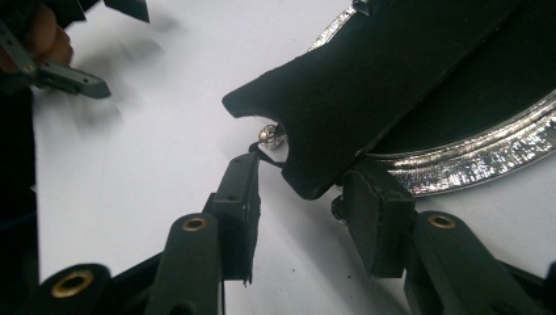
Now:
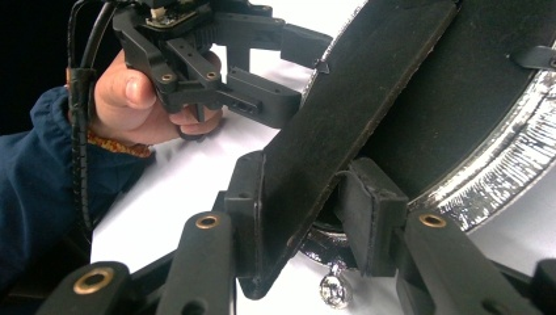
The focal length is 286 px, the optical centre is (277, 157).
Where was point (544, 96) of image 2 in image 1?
out of view
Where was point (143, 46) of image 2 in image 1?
out of view
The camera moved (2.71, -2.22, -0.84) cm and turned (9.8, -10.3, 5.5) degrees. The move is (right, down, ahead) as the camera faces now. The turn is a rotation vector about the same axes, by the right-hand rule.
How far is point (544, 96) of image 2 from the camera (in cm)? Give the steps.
Match in image 1: out of view, so can't triangulate
Depth by eye ≈ 6.8 cm
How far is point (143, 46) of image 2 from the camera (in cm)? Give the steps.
Match in image 1: out of view, so can't triangulate
Depth by eye ≈ 16.7 cm
